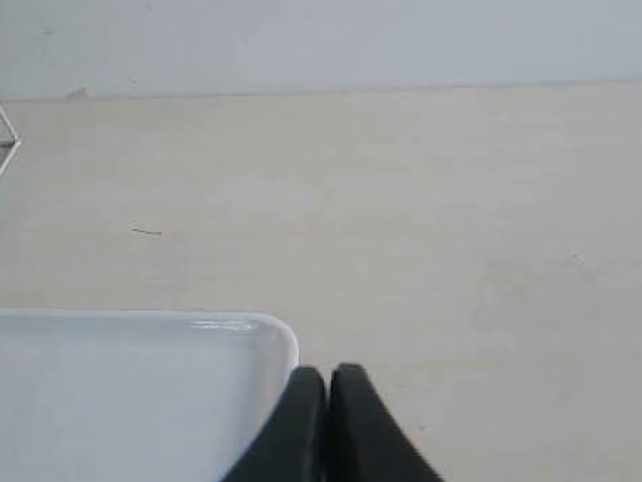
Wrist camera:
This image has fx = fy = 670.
the spot at [448, 331] distance from lens: 39 cm.
farther from camera (the spot at [316, 228] vs the spot at [68, 348]): The spot at [316, 228].
the spot at [425, 359] z-depth: 37 cm.
straight-line distance the spot at [448, 331] to the spot at [425, 359]: 3 cm.
estimated depth of the spot at [187, 346]: 38 cm.
the spot at [60, 129] depth from viewpoint: 62 cm.
